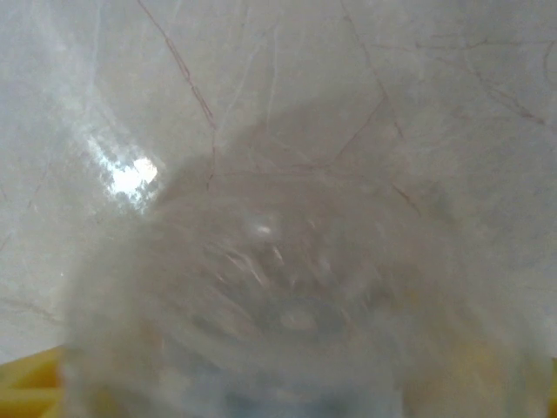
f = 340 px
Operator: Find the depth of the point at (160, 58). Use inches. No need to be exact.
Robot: Looks like 3 in.
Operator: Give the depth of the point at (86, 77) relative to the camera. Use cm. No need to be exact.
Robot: Estimated at 7 cm.
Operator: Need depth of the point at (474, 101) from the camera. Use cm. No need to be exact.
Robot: Its depth is about 7 cm.
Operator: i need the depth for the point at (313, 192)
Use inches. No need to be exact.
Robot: The camera is 3 in from the point at (313, 192).
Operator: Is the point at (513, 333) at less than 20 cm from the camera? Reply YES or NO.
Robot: YES
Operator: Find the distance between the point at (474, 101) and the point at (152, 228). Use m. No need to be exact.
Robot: I get 0.08 m.
